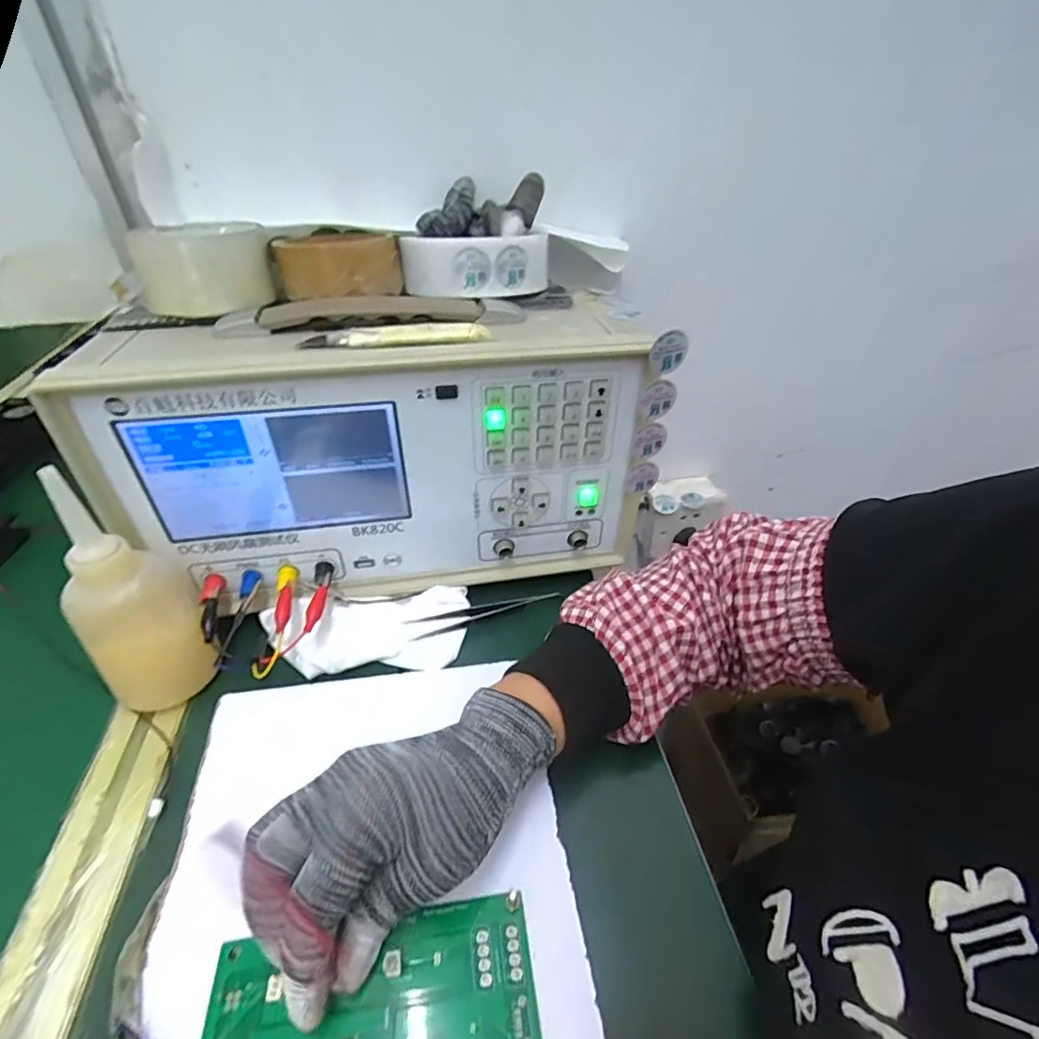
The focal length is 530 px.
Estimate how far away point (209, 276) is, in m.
0.345
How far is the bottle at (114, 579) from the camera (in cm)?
31.7
